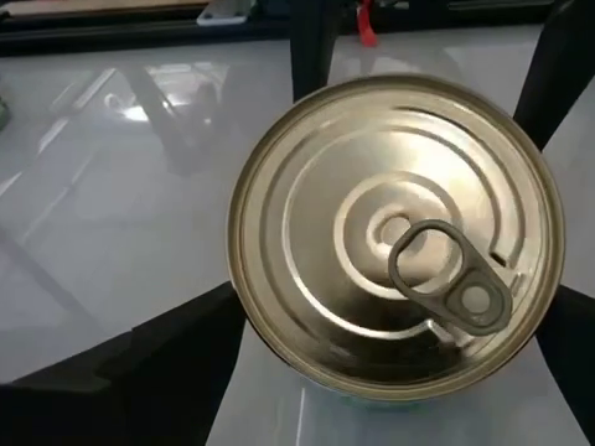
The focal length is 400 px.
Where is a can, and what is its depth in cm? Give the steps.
Position in the image: (394, 161)
Edge pixels: (247, 163), (544, 312)
Apparent size = √((544 − 247)² + (312 − 163)²) = 332 px
True size ≈ 7.8 cm
Distance = focal length × true size / apparent size = 400 × 7.8 / 332 = 9.4 cm
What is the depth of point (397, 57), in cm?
37.2
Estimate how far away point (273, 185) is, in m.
0.100
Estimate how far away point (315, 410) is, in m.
0.163
